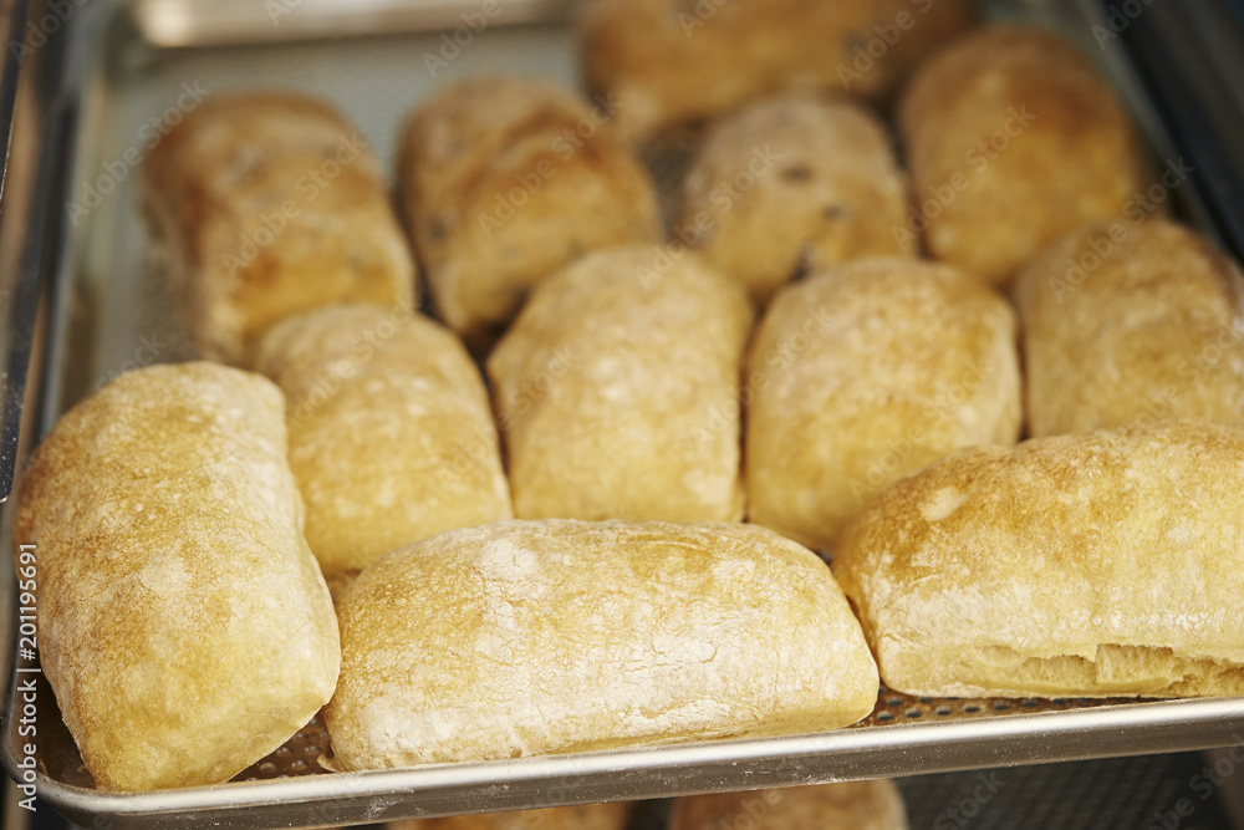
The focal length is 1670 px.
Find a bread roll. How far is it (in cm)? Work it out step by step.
Position in the image: (590, 643)
Opposite edges: (343, 658), (858, 629)
Apparent size = sqrt((858 - 343)**2 + (658 - 629)**2) = 516 px
True size ~ 13.1 cm
Depth = focal length * true size / apparent size = 1670 * 13.1 / 516 = 42.4 cm
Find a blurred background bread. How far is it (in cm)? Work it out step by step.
Position in the image: (870, 387)
Opposite edges: (748, 489), (992, 290)
Apparent size = sqrt((992 - 748)**2 + (489 - 290)**2) = 315 px
True size ~ 9.5 cm
Depth = focal length * true size / apparent size = 1670 * 9.5 / 315 = 50.4 cm
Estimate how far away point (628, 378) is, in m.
0.502
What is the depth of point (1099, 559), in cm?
42.1
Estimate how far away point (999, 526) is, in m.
0.432
